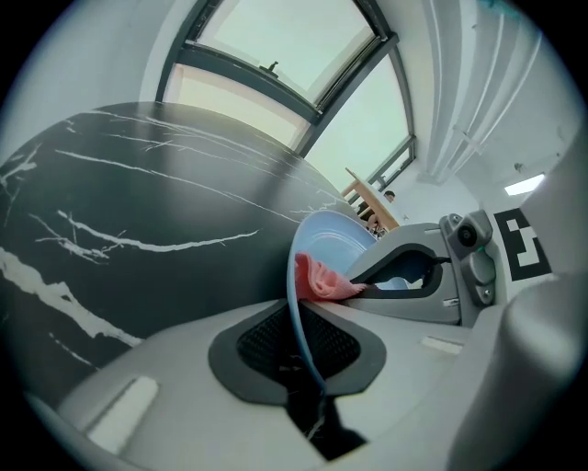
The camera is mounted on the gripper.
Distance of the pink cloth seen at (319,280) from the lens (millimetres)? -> 113 millimetres.
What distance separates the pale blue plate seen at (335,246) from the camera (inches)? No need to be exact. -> 7 inches.
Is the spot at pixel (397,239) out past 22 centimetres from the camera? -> Nope.
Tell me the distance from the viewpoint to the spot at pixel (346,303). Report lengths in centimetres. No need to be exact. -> 10 centimetres.
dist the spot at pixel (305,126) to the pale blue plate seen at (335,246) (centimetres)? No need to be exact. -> 104 centimetres.
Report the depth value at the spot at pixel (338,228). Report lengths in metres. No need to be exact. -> 0.20 metres.
